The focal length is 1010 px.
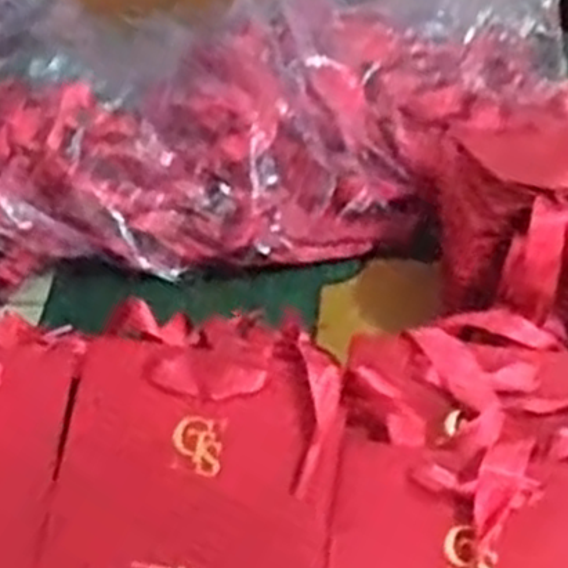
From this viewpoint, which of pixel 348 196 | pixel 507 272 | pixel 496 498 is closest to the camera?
pixel 496 498

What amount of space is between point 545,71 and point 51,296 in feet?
1.27

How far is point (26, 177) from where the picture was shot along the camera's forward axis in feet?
2.36

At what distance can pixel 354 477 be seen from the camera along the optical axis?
1.734 feet

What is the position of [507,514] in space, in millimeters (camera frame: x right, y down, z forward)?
(112, 116, 508)

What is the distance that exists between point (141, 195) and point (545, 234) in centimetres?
28.4

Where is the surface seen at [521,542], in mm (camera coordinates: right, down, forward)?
(118, 129, 505)

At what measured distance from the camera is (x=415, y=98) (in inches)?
29.43

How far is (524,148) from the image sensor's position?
76.3 centimetres

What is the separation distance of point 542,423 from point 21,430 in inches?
10.93

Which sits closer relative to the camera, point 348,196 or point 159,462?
point 159,462

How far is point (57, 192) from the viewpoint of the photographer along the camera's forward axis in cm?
70.0

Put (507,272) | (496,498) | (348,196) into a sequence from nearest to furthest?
(496,498), (507,272), (348,196)

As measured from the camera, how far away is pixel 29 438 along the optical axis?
0.53 metres

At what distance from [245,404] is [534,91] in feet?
1.17

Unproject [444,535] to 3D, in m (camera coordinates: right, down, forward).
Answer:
(0.081, 0.127, 0.509)

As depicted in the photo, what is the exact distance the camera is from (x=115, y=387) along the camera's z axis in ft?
1.74

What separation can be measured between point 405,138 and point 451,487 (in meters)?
0.32

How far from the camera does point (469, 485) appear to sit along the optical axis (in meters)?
0.51

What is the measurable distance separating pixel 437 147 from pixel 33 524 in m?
0.41

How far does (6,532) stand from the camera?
52.2cm

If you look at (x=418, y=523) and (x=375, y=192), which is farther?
(x=375, y=192)

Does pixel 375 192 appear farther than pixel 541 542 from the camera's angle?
Yes
